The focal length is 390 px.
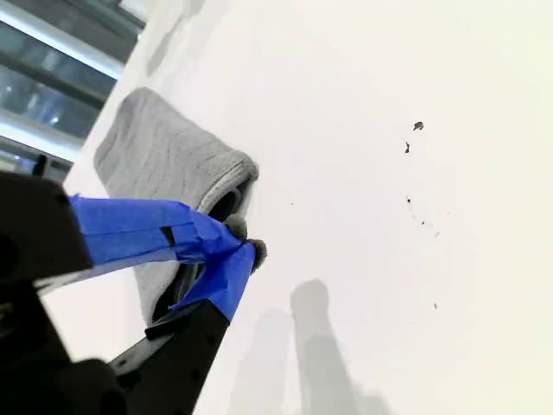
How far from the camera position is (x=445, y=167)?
123mm

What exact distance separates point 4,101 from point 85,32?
72.1cm

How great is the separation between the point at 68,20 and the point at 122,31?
329 millimetres

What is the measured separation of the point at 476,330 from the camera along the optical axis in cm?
10.2

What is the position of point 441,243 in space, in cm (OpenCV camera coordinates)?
(4.8, 1.1, 11.7)

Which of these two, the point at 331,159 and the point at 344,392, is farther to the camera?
the point at 331,159

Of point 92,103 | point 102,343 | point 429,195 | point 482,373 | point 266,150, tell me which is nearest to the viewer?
point 482,373

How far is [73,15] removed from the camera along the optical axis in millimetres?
2495

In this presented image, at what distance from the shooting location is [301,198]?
172 millimetres

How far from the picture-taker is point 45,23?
2.425 meters

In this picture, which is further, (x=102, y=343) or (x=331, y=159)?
(x=102, y=343)

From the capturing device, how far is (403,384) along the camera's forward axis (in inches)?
4.42

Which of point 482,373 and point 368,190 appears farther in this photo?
point 368,190

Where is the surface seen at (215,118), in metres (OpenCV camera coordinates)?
(-0.044, -0.062, 0.271)

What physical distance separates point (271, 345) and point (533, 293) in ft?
0.316

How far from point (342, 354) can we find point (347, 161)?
7.3 centimetres

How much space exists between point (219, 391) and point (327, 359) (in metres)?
0.063

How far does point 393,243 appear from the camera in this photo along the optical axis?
12.9 centimetres

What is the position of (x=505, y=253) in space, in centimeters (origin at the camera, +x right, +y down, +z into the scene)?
(5.9, 1.2, 10.2)

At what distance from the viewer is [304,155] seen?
18.0 cm

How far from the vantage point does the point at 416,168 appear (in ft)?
0.431

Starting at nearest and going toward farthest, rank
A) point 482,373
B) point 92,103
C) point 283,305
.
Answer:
1. point 482,373
2. point 283,305
3. point 92,103

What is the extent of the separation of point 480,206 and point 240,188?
13.0cm
